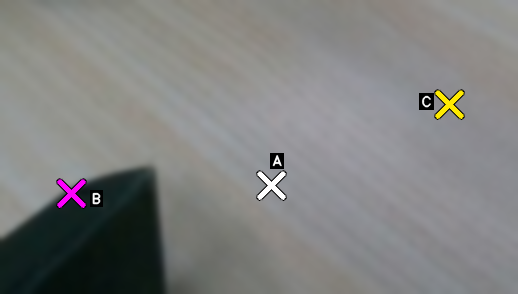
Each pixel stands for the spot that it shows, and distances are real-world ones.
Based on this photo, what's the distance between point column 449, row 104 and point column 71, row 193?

7.0 centimeters.

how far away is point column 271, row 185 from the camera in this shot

11.0 centimeters.

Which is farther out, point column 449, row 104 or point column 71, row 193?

Point column 449, row 104.

